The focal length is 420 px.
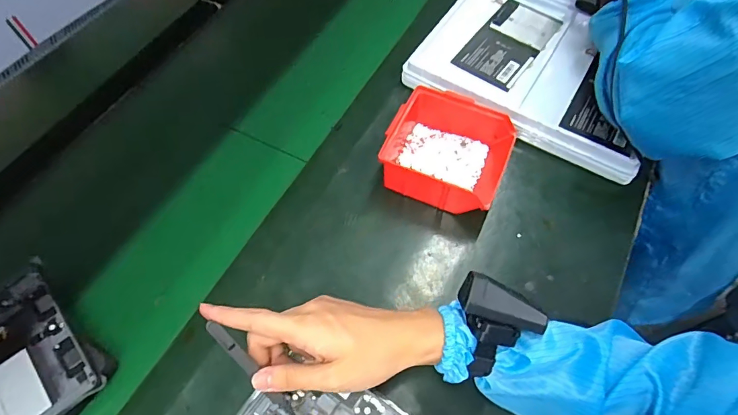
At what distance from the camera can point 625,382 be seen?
0.332 m

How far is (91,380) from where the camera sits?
410mm

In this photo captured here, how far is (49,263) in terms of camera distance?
61.3cm

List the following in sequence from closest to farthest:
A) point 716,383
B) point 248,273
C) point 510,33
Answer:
point 716,383
point 248,273
point 510,33

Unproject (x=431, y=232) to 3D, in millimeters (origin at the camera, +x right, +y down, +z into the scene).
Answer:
(74, 29, 491)

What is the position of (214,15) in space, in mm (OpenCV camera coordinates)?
(-258, -323, 729)

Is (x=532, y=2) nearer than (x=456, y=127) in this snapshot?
No

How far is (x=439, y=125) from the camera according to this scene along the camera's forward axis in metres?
0.554

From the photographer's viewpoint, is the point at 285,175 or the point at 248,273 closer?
the point at 248,273

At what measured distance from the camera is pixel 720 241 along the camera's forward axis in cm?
59.0

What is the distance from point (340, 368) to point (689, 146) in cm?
42.4

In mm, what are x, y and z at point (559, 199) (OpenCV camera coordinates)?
(237, -10, 511)

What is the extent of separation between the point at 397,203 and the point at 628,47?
12.24 inches

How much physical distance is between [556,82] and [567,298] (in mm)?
303

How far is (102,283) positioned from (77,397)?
0.118 m

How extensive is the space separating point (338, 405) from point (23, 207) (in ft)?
1.723

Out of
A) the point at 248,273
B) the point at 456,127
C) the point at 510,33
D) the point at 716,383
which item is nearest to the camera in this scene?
the point at 716,383

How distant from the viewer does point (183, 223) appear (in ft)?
1.699

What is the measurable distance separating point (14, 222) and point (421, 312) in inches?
22.27

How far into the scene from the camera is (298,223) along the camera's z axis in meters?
0.491

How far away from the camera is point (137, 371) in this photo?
44.3 centimetres

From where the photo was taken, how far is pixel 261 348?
334 millimetres

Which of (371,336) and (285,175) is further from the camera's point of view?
(285,175)
